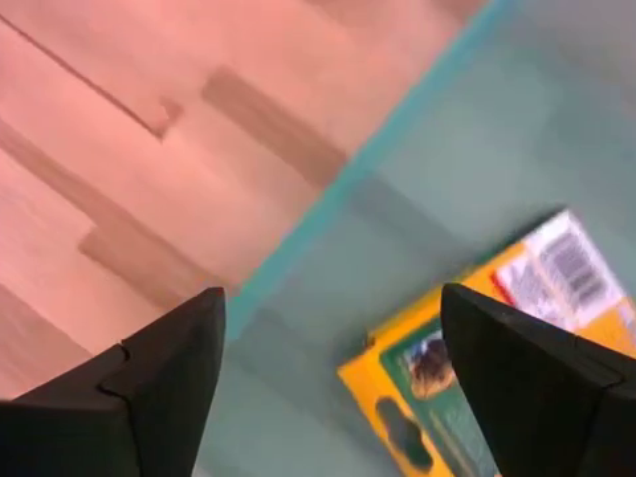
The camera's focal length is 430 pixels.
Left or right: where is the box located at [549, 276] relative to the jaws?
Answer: right
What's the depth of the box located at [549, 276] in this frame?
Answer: 16.5 cm
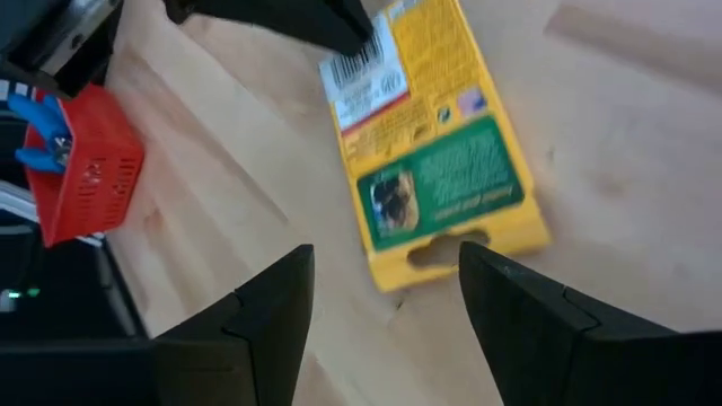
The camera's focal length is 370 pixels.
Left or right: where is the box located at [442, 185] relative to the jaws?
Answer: right
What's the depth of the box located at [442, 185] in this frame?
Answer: 13.6 cm
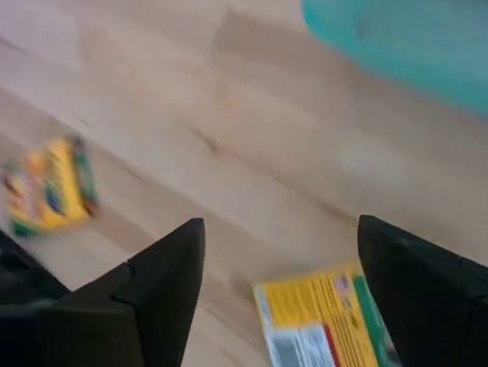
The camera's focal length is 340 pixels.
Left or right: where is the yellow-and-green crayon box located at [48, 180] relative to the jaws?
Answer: left
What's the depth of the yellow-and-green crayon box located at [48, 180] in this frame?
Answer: 30.2 cm
